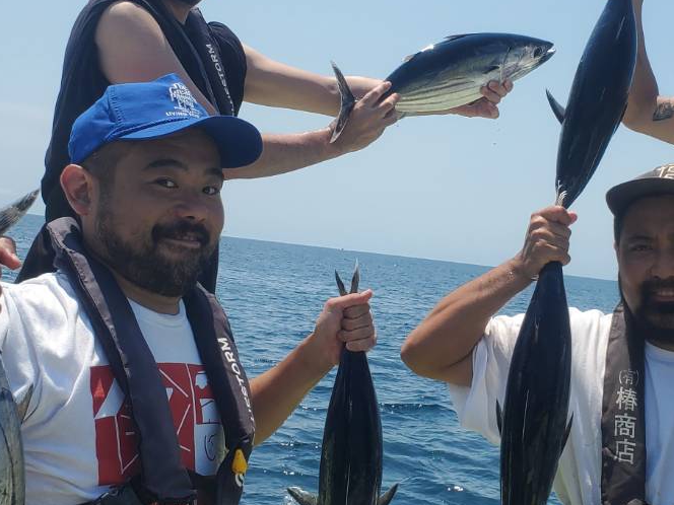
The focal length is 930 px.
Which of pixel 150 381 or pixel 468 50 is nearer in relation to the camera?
pixel 150 381

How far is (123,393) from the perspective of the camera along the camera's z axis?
6.82ft

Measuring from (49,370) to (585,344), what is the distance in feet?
4.66

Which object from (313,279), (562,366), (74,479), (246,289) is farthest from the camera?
(313,279)

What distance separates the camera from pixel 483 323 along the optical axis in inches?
100

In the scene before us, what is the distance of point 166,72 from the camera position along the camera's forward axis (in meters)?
2.61

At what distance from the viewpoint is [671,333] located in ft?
8.13

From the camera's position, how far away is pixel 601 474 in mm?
2368

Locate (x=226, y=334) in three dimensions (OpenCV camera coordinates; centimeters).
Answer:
(-28, 21, 250)

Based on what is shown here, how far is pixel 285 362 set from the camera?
8.43ft

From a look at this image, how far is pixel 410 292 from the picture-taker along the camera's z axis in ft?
189

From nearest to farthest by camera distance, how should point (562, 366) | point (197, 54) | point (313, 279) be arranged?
point (562, 366) → point (197, 54) → point (313, 279)

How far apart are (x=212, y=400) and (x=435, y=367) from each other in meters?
0.65

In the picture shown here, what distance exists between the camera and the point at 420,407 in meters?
18.0

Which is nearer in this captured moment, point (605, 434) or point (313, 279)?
point (605, 434)

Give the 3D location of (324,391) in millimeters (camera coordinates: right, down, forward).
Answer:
(-195, 2542, 17125)

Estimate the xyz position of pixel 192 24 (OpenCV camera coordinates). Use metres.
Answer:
(-0.45, -0.73, 3.04)

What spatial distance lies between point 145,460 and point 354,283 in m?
0.84

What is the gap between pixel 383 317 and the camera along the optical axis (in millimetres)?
32229

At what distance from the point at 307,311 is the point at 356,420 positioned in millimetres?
32754

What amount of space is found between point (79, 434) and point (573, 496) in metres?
1.27

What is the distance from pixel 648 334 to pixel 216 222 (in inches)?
47.7

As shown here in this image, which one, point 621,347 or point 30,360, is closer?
point 30,360
